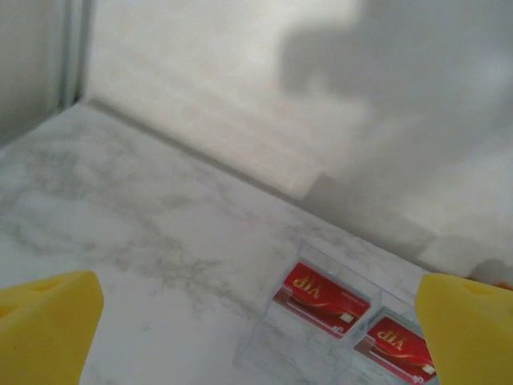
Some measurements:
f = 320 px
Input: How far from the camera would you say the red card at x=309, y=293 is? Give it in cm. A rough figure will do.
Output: 32 cm.
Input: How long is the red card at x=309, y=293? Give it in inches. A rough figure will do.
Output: 3 in.
